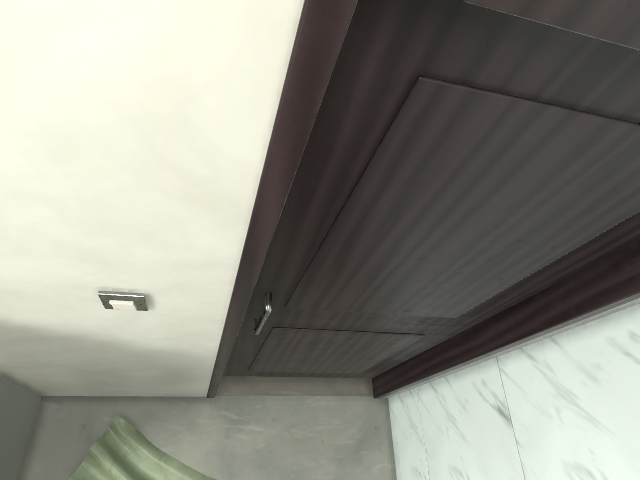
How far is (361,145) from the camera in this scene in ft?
2.005

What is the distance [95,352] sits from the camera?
3.984 feet

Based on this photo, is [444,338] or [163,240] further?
[444,338]

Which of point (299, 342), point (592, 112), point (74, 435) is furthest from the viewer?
point (74, 435)

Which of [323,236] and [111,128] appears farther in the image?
[323,236]

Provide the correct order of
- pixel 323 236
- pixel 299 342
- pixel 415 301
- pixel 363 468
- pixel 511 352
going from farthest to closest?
pixel 363 468 > pixel 299 342 > pixel 511 352 > pixel 415 301 > pixel 323 236

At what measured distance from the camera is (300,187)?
0.697 metres

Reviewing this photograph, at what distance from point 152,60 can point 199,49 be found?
4.5cm

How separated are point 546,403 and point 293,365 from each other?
1.016m

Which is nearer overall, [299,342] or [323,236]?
[323,236]

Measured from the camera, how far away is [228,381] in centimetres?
204.8

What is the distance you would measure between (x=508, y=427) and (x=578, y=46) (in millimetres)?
1255

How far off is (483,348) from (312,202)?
96.0 cm

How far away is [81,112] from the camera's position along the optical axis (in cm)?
41.4

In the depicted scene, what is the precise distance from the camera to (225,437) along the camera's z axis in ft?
6.343

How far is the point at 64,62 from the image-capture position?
1.192ft

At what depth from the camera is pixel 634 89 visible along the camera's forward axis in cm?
53.6

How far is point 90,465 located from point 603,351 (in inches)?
76.01

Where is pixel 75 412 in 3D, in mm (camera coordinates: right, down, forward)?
(-1072, 756, 1823)

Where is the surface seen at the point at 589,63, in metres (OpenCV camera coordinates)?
(0.323, -0.211, 0.498)

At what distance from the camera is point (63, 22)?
0.331m

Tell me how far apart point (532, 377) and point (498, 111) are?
3.380ft

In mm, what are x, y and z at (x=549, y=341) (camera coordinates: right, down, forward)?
(680, 301, 1233)
